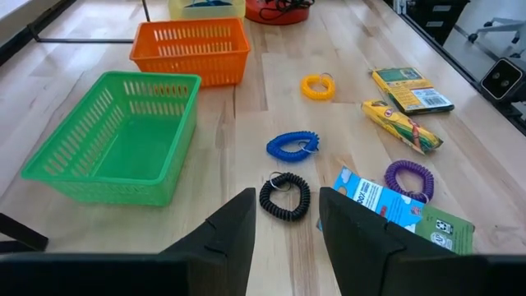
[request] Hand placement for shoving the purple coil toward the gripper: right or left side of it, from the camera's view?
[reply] Right.
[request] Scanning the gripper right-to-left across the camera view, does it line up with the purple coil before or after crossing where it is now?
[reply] Before.
